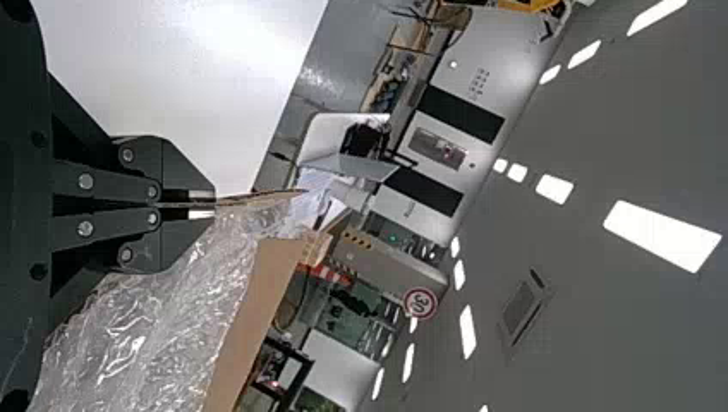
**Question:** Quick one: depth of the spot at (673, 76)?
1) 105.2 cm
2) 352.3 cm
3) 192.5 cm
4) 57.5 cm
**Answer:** 2) 352.3 cm

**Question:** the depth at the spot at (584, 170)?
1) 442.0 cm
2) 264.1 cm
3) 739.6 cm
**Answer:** 1) 442.0 cm

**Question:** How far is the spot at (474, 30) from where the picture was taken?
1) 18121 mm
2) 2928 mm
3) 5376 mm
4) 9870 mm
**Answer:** 4) 9870 mm

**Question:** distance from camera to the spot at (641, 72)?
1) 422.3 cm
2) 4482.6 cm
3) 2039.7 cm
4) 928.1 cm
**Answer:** 1) 422.3 cm

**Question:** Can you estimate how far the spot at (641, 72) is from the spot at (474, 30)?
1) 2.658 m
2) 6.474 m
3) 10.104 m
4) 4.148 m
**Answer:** 2) 6.474 m

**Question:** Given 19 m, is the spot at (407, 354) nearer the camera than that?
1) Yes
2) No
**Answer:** 1) Yes

